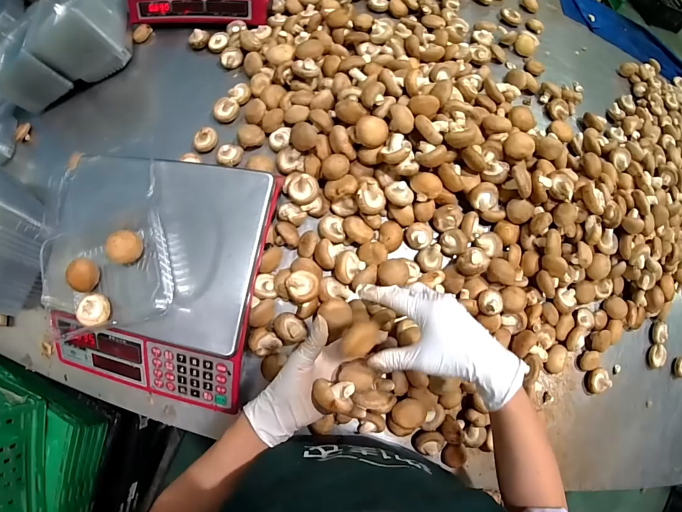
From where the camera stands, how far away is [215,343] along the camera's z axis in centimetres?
39.8

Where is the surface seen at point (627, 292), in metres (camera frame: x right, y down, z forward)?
(0.508, 0.046, 0.532)

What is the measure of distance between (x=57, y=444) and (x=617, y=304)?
96.9cm

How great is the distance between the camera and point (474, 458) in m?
0.471

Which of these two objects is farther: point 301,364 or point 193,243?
point 193,243

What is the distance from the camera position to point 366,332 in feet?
1.225

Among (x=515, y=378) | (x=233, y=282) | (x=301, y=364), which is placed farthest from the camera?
(x=233, y=282)

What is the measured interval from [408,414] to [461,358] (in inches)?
6.61

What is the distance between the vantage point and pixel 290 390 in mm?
364

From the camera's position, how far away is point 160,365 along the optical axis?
0.433m

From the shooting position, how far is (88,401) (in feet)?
2.049

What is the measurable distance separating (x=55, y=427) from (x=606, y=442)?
933mm

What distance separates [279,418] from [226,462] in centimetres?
7.4

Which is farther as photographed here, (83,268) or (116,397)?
(116,397)

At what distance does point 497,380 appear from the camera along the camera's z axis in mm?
306

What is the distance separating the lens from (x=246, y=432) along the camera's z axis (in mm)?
353

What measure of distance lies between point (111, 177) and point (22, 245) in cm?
16.3

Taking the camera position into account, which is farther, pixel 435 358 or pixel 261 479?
pixel 435 358

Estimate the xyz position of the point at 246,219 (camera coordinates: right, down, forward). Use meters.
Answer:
(-0.107, -0.043, 0.425)

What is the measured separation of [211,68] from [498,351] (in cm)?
61.3

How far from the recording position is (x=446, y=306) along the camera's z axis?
33.2 centimetres

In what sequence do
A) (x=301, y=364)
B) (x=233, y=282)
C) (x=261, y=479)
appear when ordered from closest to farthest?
(x=261, y=479), (x=301, y=364), (x=233, y=282)

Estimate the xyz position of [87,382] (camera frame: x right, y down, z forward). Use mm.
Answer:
(-392, 191, 474)
